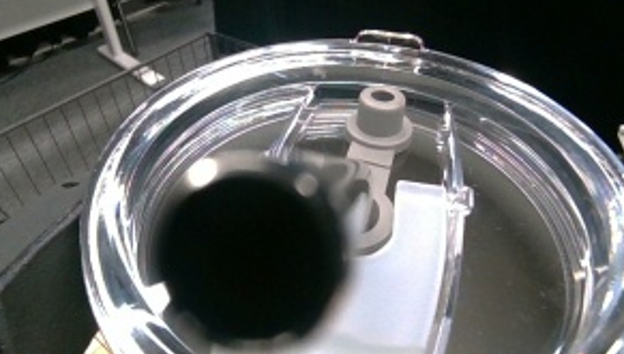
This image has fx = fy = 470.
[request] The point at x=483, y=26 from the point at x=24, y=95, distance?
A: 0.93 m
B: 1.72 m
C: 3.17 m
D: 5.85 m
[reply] B
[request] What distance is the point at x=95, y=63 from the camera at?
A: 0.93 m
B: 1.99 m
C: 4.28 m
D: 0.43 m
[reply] B
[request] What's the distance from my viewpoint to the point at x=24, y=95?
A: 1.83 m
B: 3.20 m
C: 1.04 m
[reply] A
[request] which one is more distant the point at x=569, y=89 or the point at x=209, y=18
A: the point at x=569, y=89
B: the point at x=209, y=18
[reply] B
